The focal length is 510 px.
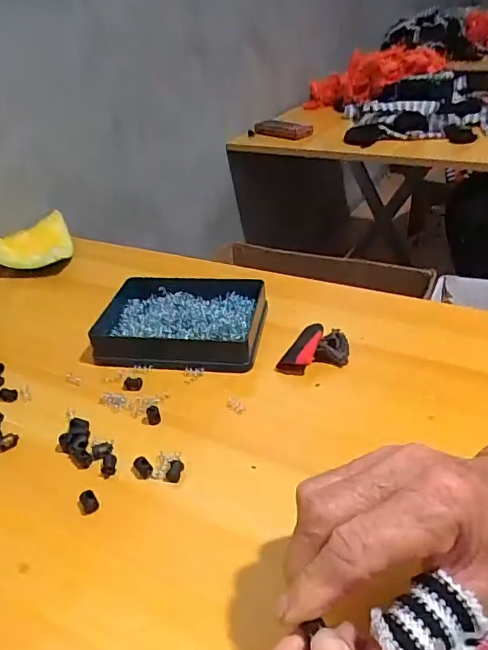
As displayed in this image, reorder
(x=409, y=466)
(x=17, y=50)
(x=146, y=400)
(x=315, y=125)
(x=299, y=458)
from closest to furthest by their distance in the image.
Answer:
(x=409, y=466) < (x=299, y=458) < (x=146, y=400) < (x=17, y=50) < (x=315, y=125)

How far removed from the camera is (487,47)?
188.6cm

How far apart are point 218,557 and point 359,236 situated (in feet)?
4.622

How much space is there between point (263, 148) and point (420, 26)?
1205 millimetres

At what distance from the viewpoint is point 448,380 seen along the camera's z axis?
16.43 inches

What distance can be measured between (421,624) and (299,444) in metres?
0.175

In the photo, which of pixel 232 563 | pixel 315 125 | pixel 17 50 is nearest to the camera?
pixel 232 563

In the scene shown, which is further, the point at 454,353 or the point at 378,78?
the point at 378,78

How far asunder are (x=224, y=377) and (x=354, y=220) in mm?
1690

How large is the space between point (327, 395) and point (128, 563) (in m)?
0.193

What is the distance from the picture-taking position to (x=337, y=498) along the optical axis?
0.217 meters

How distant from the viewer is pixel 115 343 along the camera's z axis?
44.6cm

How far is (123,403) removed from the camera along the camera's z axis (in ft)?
1.378

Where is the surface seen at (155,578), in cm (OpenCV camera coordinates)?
(-5.1, 14.6, 29.6)

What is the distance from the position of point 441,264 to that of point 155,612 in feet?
4.133

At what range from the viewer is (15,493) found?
35.5cm

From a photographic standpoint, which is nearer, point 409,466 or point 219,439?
point 409,466

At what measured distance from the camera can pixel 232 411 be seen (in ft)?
1.319

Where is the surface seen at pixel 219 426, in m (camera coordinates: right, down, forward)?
(-0.019, 0.077, 0.391)

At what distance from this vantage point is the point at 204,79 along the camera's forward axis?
2.983 ft

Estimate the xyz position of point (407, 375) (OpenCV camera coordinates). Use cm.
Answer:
(13.7, 4.3, 43.0)

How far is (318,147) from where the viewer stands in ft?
3.279

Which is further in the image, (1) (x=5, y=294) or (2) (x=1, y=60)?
(2) (x=1, y=60)
